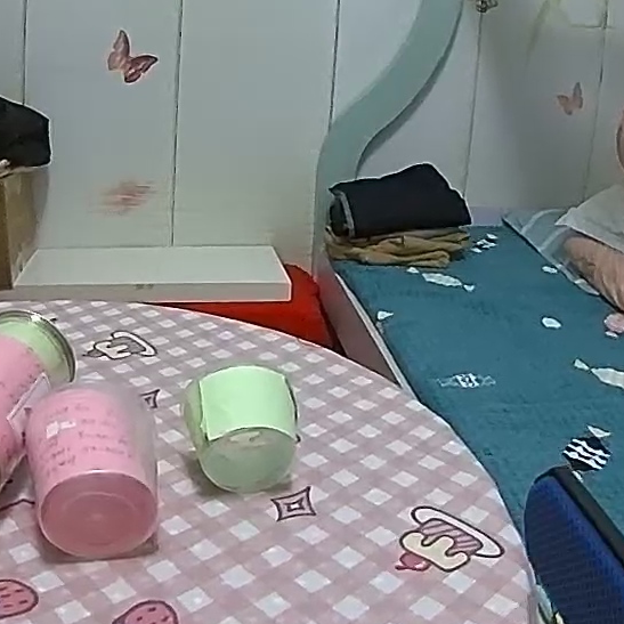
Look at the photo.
Do you know how wide the green cup is?
A) 2.2 inches
B) 1.5 inches
C) 3.2 inches
A)
For the log: distance between the green cup near (241,412) and the cardboard box near (7,196)?
A) 226.4 inches
B) 106.0 inches
C) 483.6 inches
D) 49.6 inches
D)
